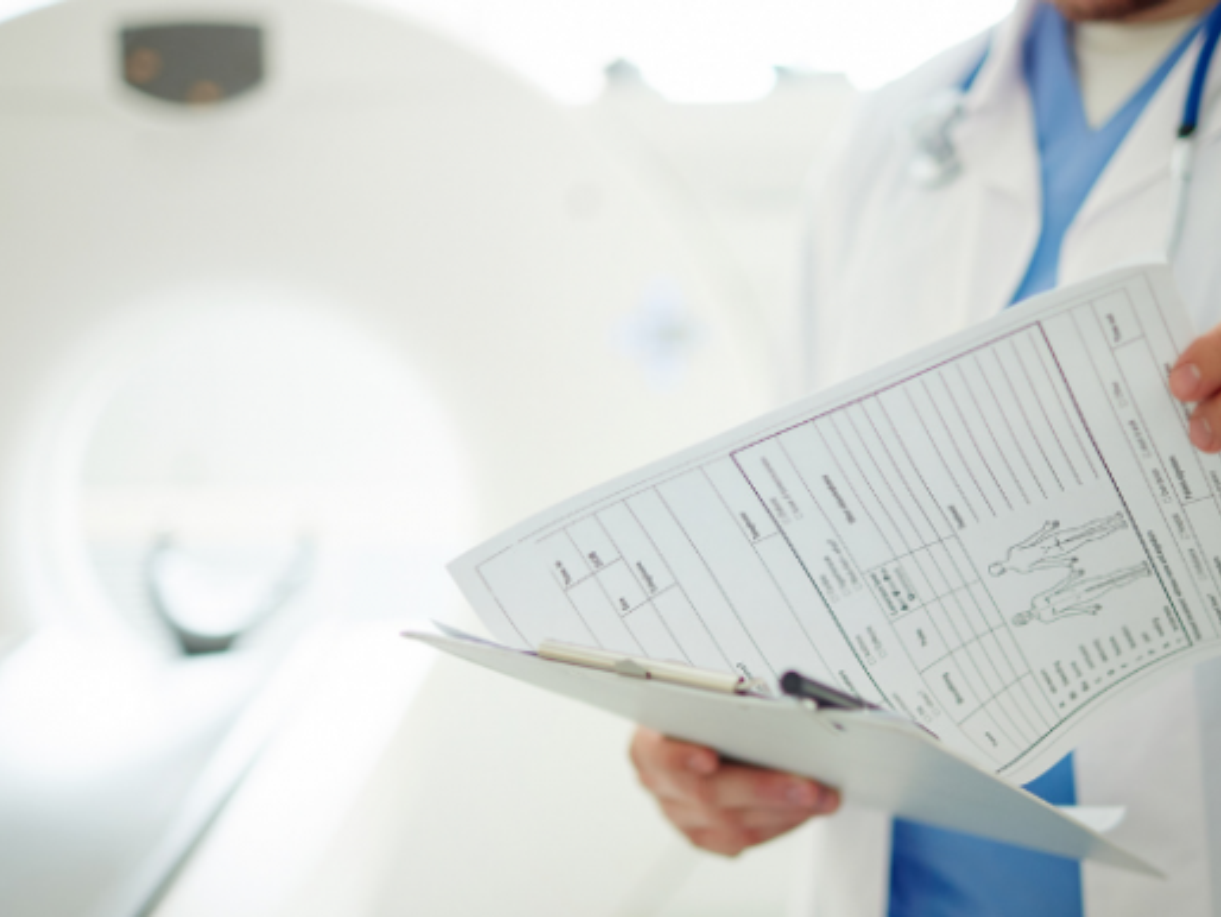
**Check the length of the clipboard seen at (818, 747).**
279mm

